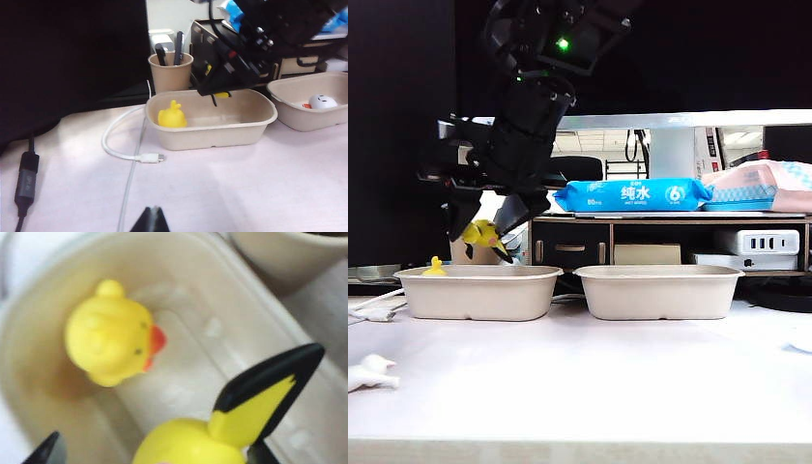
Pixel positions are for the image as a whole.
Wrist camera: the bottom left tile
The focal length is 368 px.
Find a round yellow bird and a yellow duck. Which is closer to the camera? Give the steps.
Round yellow bird: at (193, 457), depth ≈ 7.8 cm
Yellow duck: at (111, 333), depth ≈ 14.5 cm
Comparison: 7.8 < 14.5
Closer: round yellow bird
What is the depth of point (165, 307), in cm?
19.7
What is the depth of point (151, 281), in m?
0.188
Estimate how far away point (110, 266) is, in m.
0.170
